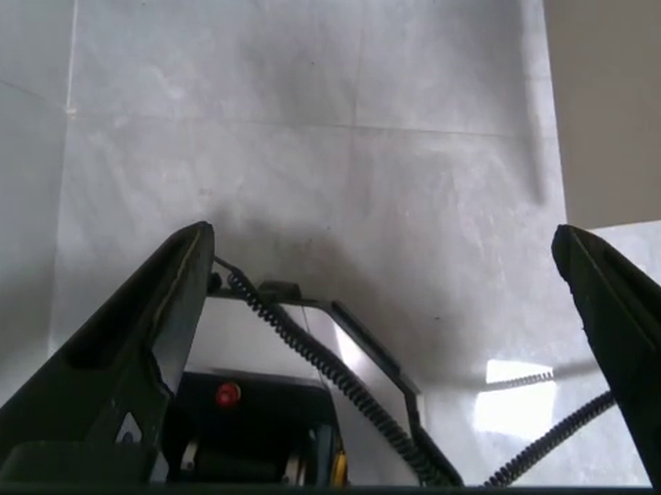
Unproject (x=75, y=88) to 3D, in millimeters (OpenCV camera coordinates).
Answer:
(-470, -294, 852)

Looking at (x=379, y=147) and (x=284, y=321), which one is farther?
(x=379, y=147)

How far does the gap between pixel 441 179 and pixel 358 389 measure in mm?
384

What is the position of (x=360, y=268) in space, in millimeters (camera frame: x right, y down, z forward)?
(51, 35, 757)

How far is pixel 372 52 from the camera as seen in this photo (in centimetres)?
76.3

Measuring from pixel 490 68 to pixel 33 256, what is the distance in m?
0.865

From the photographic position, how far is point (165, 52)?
826mm

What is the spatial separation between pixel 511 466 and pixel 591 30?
1.965 feet

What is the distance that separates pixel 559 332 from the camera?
698mm

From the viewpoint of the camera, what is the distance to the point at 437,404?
74.1cm

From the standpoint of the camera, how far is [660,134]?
1.105ft

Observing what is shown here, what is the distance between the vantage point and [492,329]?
28.33 inches

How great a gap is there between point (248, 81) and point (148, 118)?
0.198 meters

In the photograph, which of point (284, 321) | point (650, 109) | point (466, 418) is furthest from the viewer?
point (466, 418)

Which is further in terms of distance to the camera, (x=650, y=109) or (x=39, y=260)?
(x=39, y=260)

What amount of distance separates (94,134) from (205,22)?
0.290 meters

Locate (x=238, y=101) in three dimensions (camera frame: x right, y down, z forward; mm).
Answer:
(-160, -260, 804)

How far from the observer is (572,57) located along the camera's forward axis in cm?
48.8

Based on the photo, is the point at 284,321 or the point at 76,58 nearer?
the point at 284,321

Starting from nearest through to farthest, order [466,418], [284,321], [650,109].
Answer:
[650,109] < [284,321] < [466,418]

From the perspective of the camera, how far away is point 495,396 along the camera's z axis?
72.3cm

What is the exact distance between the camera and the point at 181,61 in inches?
32.35

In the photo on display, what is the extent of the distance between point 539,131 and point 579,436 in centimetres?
49.1
